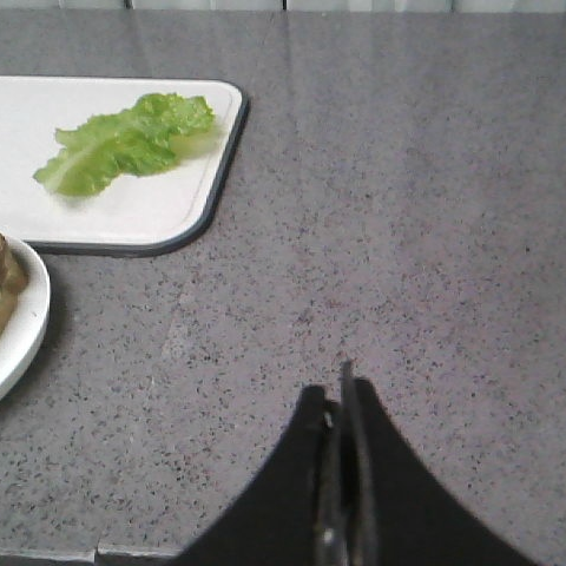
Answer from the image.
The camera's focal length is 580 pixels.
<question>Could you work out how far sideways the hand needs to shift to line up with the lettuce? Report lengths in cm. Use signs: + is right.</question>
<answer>-16.6</answer>
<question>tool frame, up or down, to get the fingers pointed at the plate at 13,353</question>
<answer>down</answer>
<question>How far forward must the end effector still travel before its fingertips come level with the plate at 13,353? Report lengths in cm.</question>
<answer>20.9</answer>
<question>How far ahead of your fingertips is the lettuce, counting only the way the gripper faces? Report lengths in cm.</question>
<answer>38.4</answer>
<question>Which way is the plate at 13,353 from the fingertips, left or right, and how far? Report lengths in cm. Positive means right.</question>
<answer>-19.1</answer>
